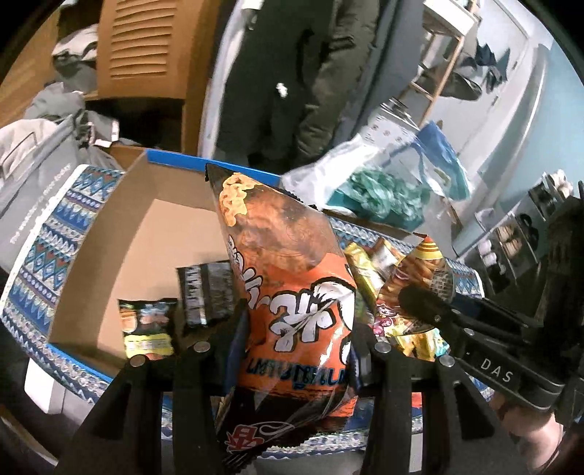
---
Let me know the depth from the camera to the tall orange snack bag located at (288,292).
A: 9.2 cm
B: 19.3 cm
A: 9.2 cm
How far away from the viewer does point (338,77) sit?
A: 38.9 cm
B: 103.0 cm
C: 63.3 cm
A: 38.9 cm
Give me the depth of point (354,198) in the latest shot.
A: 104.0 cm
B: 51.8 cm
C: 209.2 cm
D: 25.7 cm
B: 51.8 cm
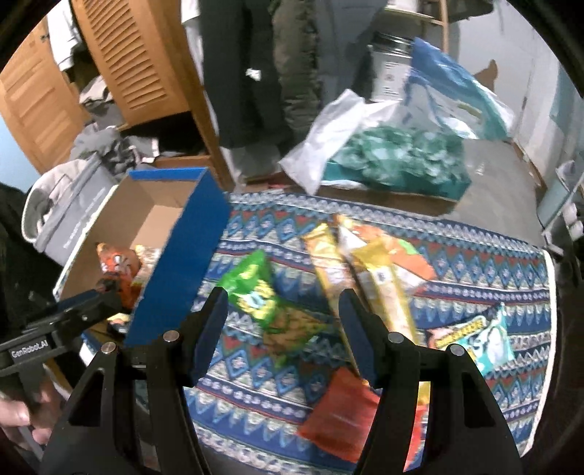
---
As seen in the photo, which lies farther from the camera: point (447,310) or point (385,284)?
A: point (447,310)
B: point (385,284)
A: point (447,310)
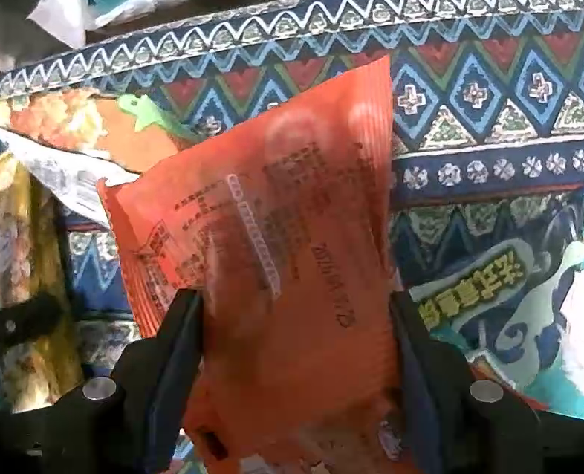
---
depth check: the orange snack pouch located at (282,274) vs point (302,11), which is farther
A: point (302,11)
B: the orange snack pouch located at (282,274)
A: point (302,11)
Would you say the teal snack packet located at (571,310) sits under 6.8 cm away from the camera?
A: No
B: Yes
A: No
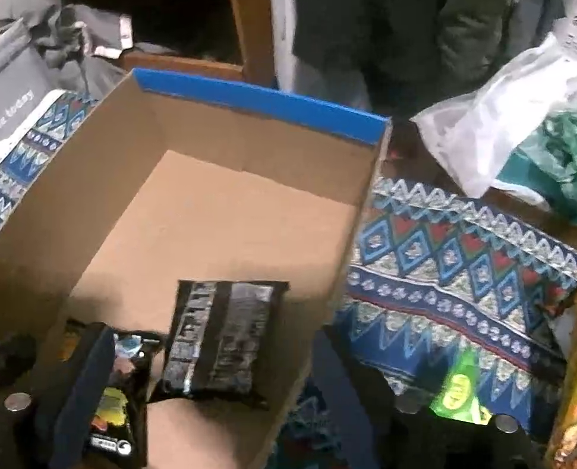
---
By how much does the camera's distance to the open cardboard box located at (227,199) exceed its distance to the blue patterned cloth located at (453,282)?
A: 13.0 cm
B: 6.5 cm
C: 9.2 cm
B: 6.5 cm
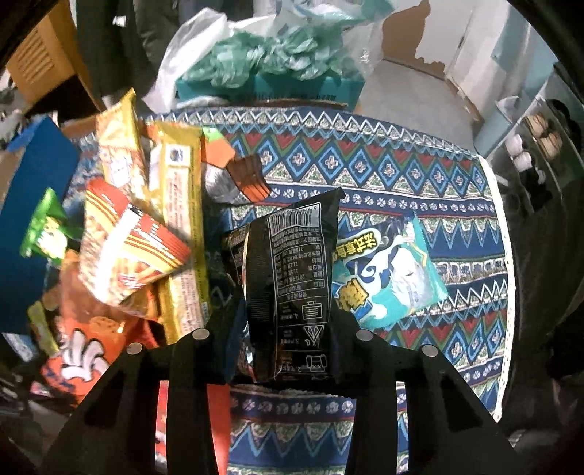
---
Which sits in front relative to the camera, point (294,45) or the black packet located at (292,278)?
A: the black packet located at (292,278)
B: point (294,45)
A: the black packet located at (292,278)
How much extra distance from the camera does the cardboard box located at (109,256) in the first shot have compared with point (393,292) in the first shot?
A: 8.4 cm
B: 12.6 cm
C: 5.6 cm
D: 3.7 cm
A: 8.4 cm
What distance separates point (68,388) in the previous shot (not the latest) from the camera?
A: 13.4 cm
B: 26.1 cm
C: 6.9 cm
C: 6.9 cm
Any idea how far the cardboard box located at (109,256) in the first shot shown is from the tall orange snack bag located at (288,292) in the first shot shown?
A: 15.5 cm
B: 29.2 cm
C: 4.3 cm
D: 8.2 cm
B: 29.2 cm
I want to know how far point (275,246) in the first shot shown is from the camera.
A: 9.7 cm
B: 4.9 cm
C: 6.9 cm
A: 9.7 cm
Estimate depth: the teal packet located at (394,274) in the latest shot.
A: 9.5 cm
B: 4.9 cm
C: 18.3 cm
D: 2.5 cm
C: 18.3 cm
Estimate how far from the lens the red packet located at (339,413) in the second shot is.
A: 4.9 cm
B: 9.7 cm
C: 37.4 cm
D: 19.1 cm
D: 19.1 cm
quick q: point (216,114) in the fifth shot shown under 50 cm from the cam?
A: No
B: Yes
B: Yes
